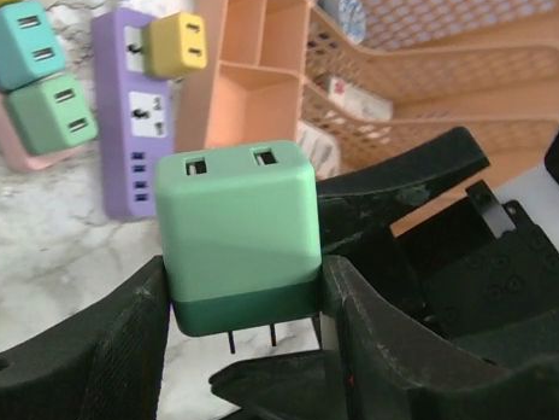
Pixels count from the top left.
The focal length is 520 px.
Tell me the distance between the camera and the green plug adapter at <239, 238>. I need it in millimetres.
Approx. 127 millimeters
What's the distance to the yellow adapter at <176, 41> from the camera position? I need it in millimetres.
Approx. 374 millimeters
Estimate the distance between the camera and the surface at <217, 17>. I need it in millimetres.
Approx. 465 millimeters
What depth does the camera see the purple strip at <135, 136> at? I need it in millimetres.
Approx. 389 millimeters
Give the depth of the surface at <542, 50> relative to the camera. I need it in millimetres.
Approx. 557 millimeters
